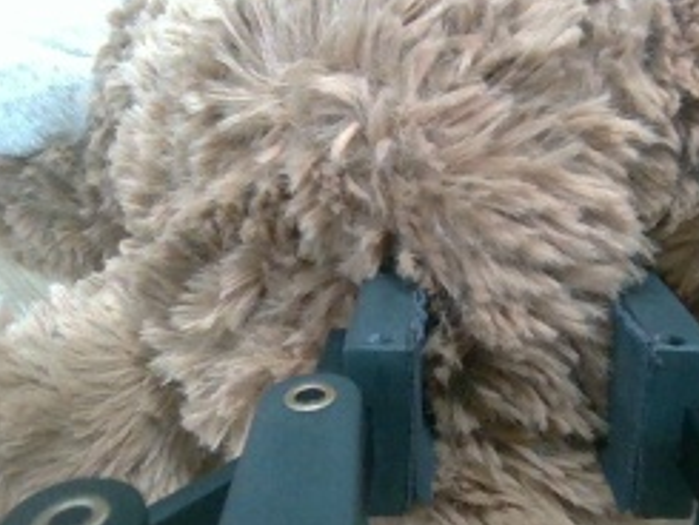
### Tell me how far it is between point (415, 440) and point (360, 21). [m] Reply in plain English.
Somewhere around 0.056 m.

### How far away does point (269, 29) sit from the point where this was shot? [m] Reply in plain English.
0.091 m from the camera.

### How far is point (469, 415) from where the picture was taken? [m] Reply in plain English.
About 0.083 m from the camera.

